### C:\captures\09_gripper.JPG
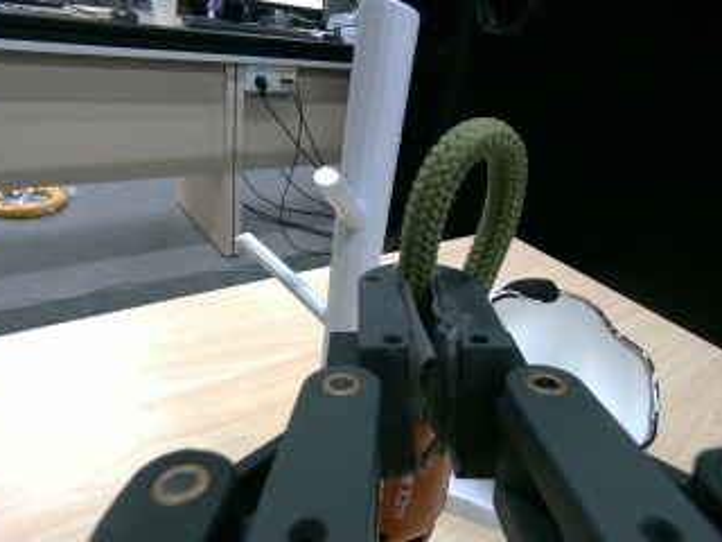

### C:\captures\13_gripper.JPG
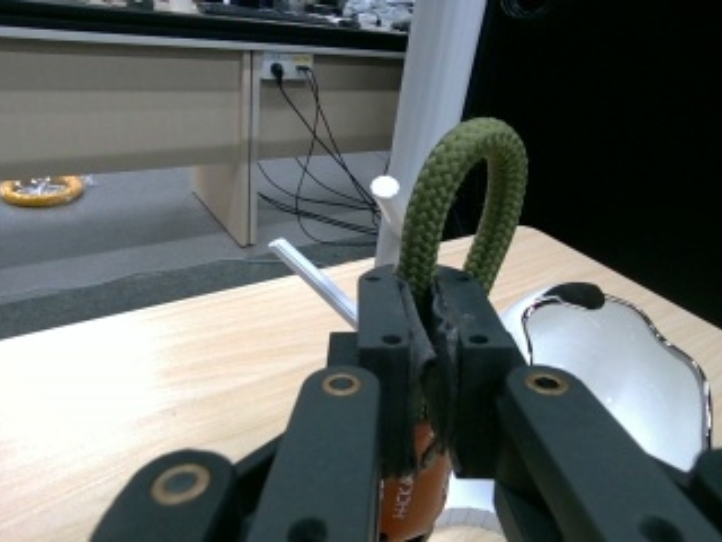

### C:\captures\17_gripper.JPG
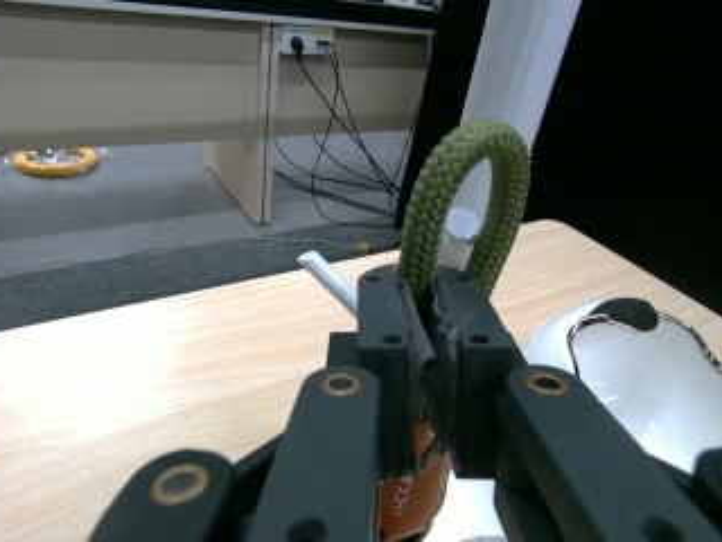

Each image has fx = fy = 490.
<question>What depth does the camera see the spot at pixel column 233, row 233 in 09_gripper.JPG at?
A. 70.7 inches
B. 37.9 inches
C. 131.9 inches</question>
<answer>A</answer>
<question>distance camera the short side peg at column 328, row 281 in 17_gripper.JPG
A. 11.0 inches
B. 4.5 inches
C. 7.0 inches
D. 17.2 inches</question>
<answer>C</answer>
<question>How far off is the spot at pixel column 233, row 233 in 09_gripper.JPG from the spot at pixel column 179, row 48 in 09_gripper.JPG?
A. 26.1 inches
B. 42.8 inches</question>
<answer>A</answer>
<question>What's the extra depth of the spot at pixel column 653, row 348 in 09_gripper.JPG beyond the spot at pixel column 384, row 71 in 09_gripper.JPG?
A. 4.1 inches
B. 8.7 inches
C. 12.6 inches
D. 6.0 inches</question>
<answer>C</answer>
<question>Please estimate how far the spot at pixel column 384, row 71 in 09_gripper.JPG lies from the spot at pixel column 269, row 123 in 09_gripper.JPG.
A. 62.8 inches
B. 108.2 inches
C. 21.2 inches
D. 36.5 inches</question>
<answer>A</answer>
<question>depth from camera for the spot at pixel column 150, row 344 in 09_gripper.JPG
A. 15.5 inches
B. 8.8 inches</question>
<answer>A</answer>
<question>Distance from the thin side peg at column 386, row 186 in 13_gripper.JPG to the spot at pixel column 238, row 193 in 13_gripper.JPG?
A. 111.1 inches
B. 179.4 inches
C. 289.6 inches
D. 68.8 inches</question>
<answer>D</answer>
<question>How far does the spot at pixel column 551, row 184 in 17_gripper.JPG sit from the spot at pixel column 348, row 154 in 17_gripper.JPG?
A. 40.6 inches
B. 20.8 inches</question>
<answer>A</answer>
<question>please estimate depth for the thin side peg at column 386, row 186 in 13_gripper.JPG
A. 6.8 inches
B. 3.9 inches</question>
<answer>B</answer>
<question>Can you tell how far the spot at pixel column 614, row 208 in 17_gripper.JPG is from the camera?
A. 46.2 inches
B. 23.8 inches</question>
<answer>A</answer>
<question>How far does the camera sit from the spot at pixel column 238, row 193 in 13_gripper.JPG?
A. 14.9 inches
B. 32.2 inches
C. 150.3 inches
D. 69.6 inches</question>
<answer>D</answer>
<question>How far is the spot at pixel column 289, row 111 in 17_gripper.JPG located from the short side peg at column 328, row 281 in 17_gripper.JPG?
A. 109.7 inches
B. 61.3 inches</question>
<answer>B</answer>
